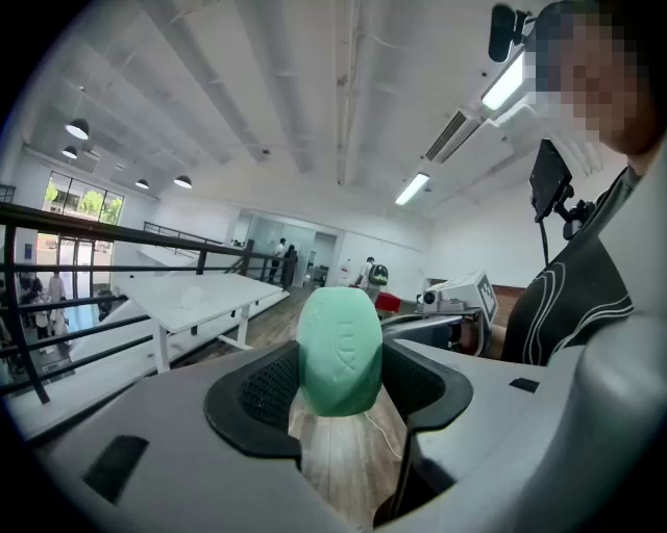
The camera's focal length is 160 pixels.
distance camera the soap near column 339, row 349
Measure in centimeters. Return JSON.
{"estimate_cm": 8}
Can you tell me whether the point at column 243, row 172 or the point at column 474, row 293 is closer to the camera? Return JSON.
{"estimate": "point at column 474, row 293"}
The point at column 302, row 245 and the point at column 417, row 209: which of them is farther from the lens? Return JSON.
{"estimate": "point at column 302, row 245"}
